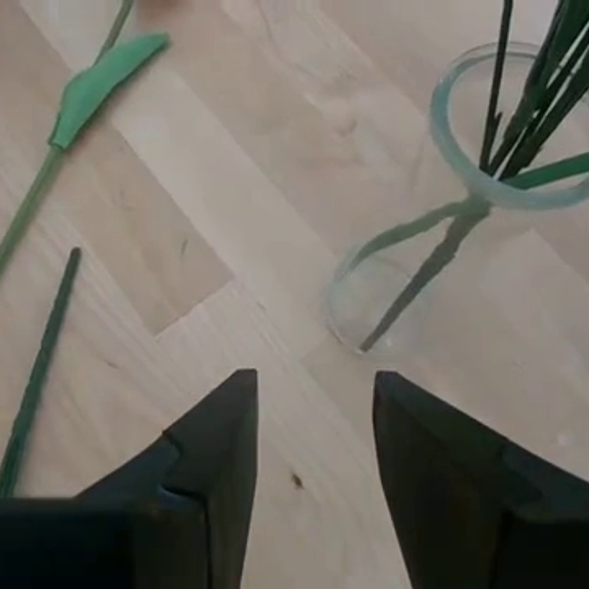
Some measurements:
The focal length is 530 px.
How much reach is still needed along the approach axis to get level with the thin green stem seen at (x=49, y=166)? Answer in a sentence. Answer: Looking down the gripper's axis, the fingertips are behind the thin green stem seen at (x=49, y=166) by 7.1 inches.
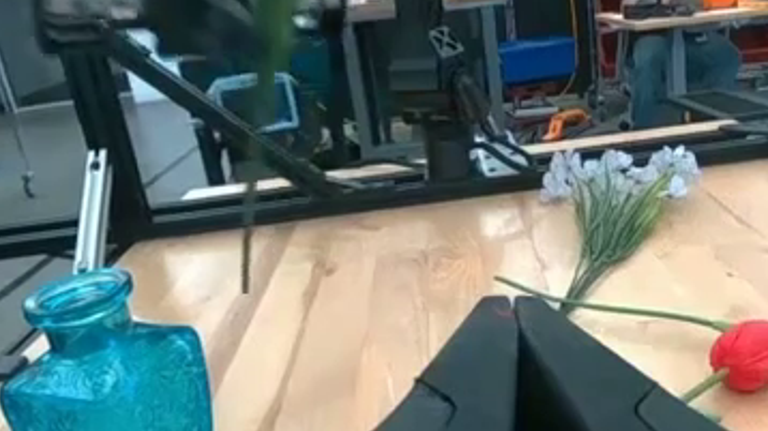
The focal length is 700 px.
How much reach is still needed along the approach axis to get level with the red tulip seen at (x=749, y=348)? Answer in a sentence. Answer: Looking down the gripper's axis, the fingertips are behind the red tulip seen at (x=749, y=348) by 9.0 inches.
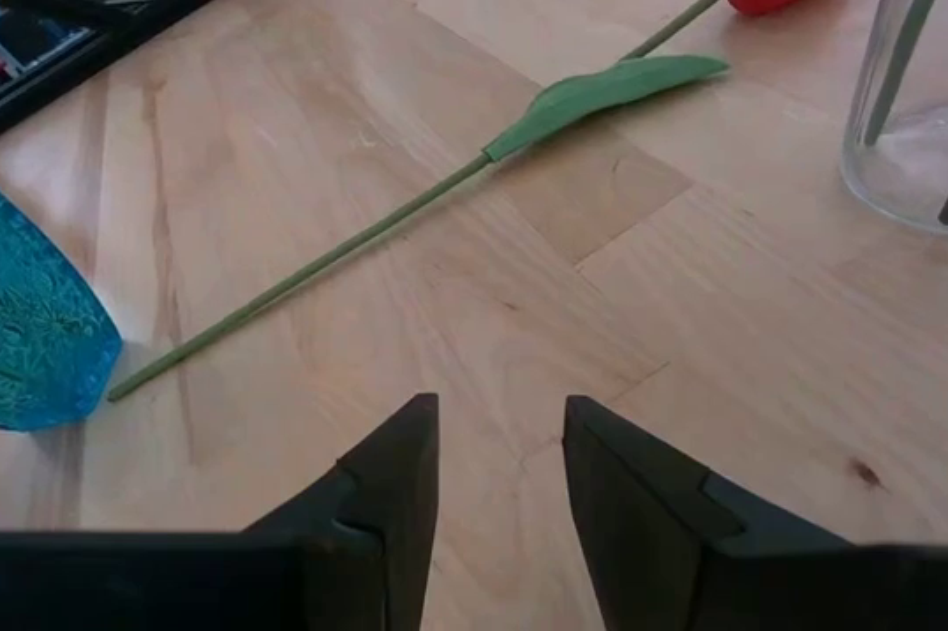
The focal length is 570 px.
How much reach is still needed along the approach axis to get level with the blue vase seen at (x=0, y=330)? Answer in a sentence. Answer: Looking down the gripper's axis, the fingertips are behind the blue vase seen at (x=0, y=330) by 3.4 inches.
